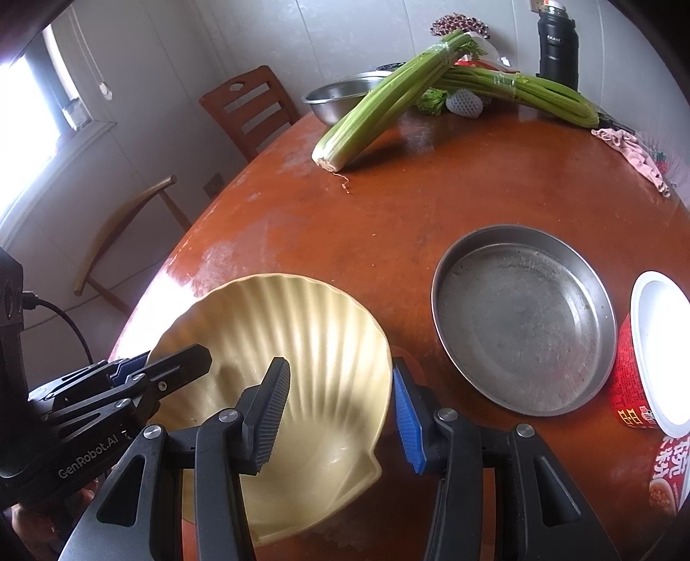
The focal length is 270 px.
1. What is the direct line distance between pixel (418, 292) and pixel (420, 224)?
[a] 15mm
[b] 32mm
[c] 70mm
c
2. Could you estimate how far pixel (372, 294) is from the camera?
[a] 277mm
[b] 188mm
b
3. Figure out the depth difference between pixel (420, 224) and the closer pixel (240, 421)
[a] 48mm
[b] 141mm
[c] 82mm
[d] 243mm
b
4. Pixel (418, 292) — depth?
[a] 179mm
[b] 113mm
a
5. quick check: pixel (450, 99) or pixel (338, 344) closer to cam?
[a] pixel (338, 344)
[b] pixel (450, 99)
a
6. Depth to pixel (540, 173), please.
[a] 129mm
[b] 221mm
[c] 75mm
b
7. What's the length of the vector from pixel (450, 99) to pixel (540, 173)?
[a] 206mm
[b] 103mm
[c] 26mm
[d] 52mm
a
